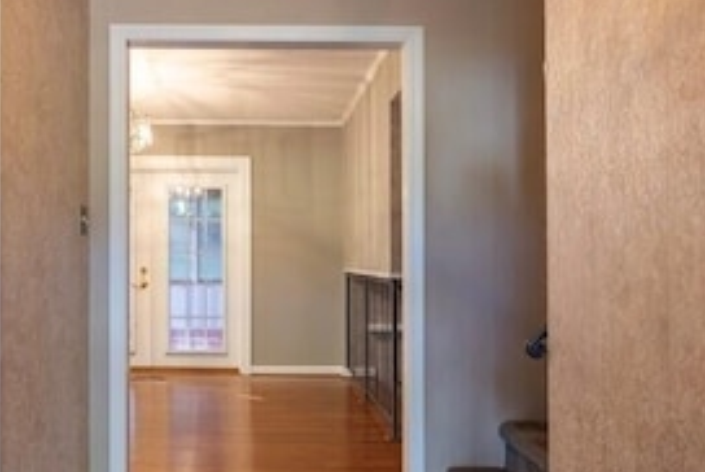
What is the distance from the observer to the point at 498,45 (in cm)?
305

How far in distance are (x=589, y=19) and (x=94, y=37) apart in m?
1.94

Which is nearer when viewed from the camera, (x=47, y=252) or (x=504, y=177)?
(x=47, y=252)

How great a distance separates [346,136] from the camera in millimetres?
6700

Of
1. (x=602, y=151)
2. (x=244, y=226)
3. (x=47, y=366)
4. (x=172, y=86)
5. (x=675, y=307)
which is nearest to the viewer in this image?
(x=675, y=307)

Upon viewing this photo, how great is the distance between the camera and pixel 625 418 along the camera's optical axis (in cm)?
139

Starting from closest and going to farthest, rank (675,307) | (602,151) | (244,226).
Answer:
(675,307), (602,151), (244,226)

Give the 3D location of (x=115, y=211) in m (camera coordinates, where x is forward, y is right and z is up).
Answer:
(2.77, -0.97, 0.10)

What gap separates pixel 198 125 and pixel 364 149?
1.88 metres

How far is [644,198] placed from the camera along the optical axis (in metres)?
1.34

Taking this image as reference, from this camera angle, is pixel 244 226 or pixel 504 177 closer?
pixel 504 177

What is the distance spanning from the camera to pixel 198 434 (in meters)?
4.08

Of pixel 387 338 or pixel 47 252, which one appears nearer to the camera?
pixel 47 252

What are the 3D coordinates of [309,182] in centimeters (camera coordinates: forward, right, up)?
(685, -45, 49)

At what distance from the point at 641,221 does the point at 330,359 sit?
5.51 metres

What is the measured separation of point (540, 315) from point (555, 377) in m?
1.34

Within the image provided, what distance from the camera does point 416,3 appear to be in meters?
2.99

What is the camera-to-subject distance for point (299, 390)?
18.8 feet

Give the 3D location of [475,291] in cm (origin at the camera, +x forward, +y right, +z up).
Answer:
(295, 46, -23)

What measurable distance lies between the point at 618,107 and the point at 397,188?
298 centimetres

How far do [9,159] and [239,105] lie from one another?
445cm

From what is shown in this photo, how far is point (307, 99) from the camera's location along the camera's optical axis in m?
6.03

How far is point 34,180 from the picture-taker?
198 cm
